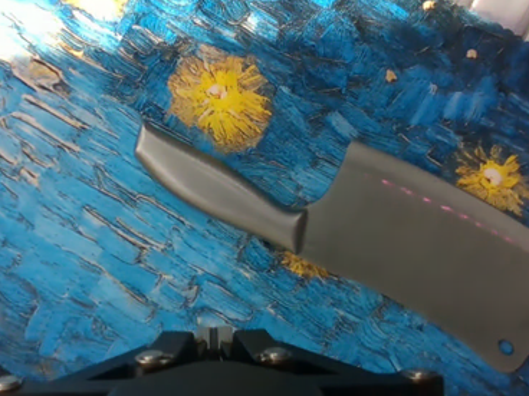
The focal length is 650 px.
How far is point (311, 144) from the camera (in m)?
0.409
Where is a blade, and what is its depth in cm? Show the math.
Location: (406, 236)
Edges: (408, 308), (472, 198)
Span in pixels = √((472 - 408)² + (308 - 198)²) = 127 px
Real span ≈ 8.0 cm
Distance = focal length × real span / span in pixels = 650 × 8.0 / 127 = 40.9 cm
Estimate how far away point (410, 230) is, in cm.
40.7
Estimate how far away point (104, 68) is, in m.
0.404
